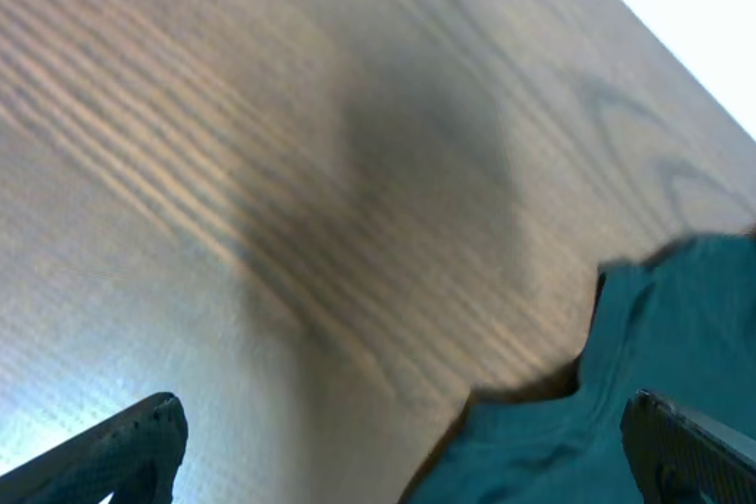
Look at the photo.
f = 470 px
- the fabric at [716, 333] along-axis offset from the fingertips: 21.4 cm
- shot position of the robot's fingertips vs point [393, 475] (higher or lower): higher
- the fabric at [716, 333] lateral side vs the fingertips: right
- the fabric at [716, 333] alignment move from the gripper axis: right 23.3 cm / down 13.7 cm
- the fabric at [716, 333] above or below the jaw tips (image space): above
